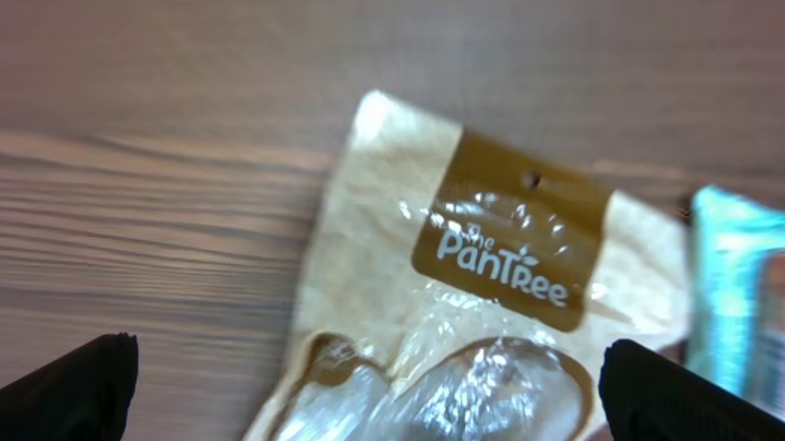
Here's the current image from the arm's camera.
estimated width of the label at <511, 239>:
6.8 centimetres
real distance the label at <511, 239> to the packet at <490, 266>:
1.5 centimetres
the label at <511, 239> camera depth:
19.6 centimetres
